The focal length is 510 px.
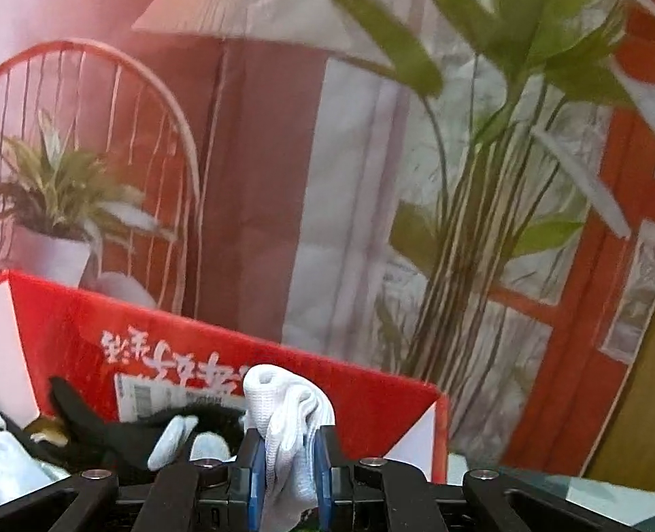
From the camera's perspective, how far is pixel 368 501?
87mm

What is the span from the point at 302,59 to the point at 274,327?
0.295 metres

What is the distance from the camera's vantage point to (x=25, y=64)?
53.6cm

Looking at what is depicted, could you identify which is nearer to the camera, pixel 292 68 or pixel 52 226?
pixel 292 68

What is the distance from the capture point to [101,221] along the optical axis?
57.2 cm

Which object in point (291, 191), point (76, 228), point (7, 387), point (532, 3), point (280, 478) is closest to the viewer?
point (280, 478)

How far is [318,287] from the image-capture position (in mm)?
548

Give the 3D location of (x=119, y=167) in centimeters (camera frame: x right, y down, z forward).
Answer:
(-23.8, -11.8, 54.9)

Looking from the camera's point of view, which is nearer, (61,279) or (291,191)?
(291,191)

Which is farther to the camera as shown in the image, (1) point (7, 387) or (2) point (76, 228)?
(2) point (76, 228)

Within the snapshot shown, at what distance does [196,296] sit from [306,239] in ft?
0.507

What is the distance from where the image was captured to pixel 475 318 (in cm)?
50.8

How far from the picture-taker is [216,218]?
21.53 inches

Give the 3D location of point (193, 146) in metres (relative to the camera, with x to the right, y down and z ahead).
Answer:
(-0.142, -0.130, 0.525)

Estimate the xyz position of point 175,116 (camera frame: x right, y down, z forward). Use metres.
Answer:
(-0.161, -0.165, 0.519)

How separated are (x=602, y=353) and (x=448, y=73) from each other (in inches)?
12.81

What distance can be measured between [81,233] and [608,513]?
25.82 inches

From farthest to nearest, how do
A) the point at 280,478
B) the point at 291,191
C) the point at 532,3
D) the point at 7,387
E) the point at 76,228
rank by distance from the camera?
the point at 76,228
the point at 291,191
the point at 532,3
the point at 7,387
the point at 280,478

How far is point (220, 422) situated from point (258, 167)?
33.7 cm

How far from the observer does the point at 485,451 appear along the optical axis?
0.535m

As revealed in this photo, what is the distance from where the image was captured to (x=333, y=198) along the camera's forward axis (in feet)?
1.690

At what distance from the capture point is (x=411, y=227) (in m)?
0.504

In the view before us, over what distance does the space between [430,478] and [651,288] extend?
1.292 ft
